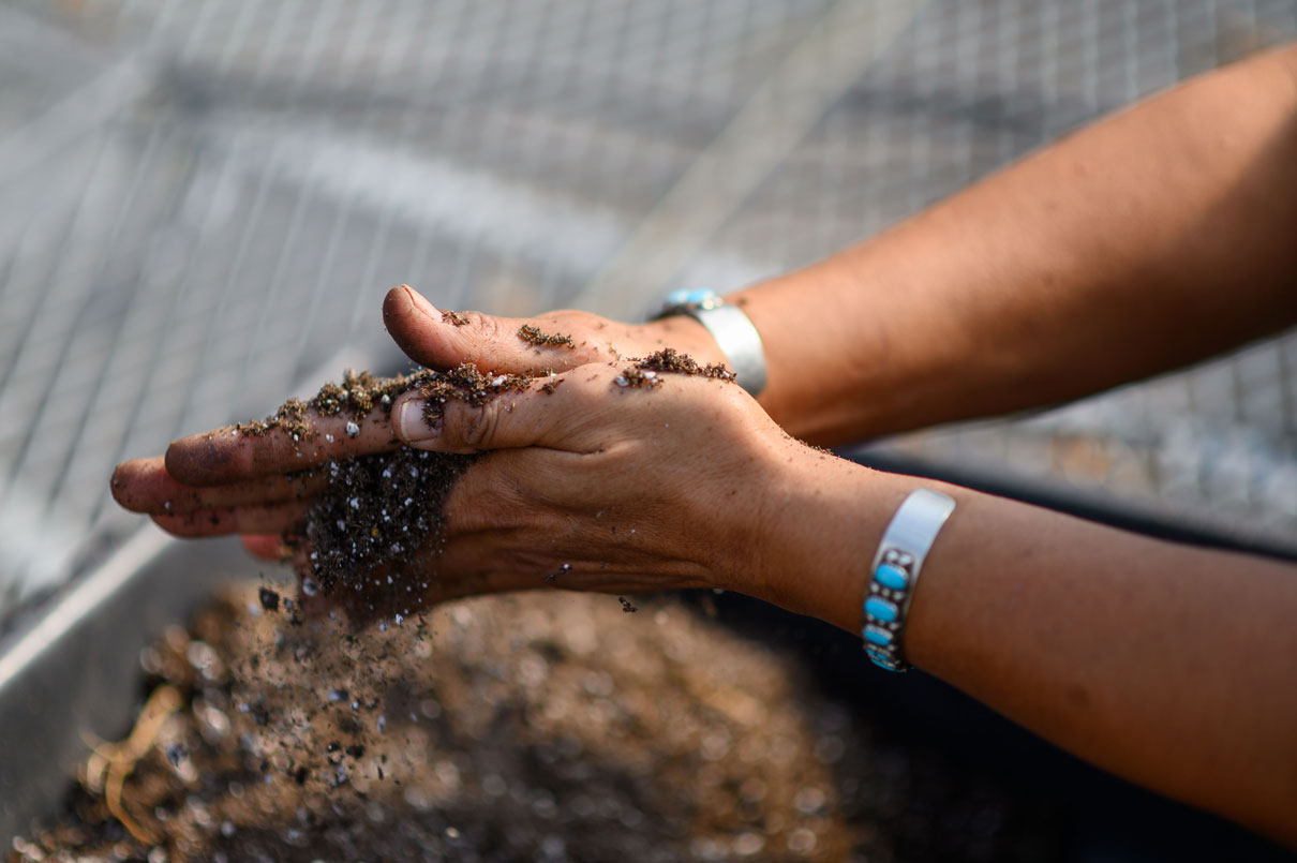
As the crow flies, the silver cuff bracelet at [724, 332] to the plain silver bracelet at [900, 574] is 5.8 in.
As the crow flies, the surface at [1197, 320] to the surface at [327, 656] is 13.9 in.
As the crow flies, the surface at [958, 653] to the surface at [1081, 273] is 8.1 in.
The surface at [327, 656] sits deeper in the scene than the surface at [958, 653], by 3.8 in.
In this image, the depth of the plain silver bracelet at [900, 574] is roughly 13.2 in.
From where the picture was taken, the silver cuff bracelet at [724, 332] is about 18.0 in away.
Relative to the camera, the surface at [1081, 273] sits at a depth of 18.7 in.
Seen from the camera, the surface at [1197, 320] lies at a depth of 18.9 in.
